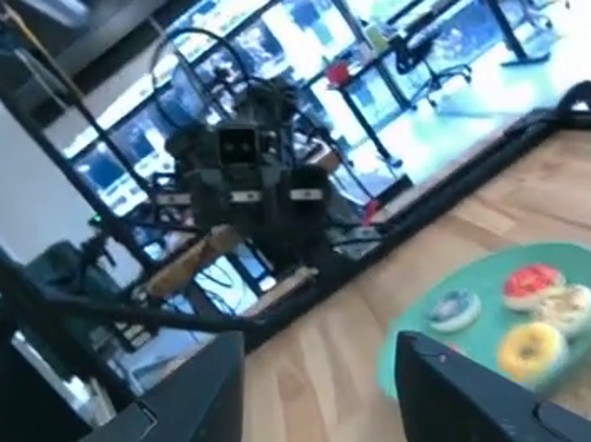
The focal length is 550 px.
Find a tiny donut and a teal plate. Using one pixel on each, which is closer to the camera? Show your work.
Tiny donut: pixel (533, 352), depth ≈ 37.8 cm
Teal plate: pixel (585, 268), depth ≈ 42.9 cm
Comparison: 37.8 < 42.9
Answer: tiny donut
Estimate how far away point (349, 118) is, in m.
4.478
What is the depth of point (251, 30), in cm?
428.4
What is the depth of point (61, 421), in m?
3.045
